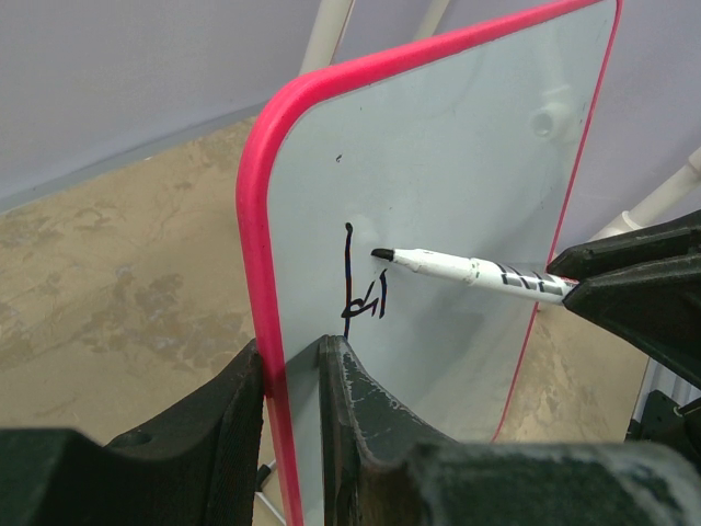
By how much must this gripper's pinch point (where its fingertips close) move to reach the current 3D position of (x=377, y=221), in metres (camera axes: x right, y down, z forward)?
(0.024, -0.039, 0.003)

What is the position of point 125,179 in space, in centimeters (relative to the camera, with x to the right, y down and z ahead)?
(-29.0, -10.8, 58.8)

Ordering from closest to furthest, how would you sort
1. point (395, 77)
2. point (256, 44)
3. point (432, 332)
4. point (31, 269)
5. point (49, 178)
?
point (395, 77)
point (432, 332)
point (31, 269)
point (49, 178)
point (256, 44)

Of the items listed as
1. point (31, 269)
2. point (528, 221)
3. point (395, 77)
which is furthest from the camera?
point (31, 269)

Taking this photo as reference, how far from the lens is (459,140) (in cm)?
17.9

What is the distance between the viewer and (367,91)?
4.96 inches

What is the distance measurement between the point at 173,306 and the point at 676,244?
44.9cm

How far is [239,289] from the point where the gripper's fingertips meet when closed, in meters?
0.408

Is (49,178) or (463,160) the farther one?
(49,178)

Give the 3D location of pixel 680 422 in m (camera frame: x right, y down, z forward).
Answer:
(0.389, 0.188, 0.570)

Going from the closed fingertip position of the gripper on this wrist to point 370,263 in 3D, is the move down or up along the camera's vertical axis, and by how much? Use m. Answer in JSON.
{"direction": "up", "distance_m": 0.025}

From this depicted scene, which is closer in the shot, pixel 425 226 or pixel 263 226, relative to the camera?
pixel 263 226

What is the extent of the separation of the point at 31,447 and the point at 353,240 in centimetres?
11.6

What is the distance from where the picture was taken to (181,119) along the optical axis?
683 millimetres

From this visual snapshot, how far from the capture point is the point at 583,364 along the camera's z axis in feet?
2.151

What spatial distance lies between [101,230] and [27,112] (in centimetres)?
14.6

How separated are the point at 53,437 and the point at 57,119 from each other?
0.612 m

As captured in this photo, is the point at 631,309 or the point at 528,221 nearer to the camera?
the point at 631,309

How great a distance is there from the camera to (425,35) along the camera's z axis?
2.427 feet

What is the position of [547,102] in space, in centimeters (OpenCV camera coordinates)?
(9.8, -8.0, 24.0)

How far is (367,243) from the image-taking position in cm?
15.0

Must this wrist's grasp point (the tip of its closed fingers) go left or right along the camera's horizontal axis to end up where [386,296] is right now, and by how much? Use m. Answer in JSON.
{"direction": "right", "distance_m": 0.029}

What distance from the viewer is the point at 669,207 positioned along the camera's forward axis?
0.537m

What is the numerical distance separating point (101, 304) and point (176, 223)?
14.2 cm

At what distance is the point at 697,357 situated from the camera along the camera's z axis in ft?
0.569

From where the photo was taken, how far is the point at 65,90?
1.671 ft

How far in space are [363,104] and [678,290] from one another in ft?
0.406
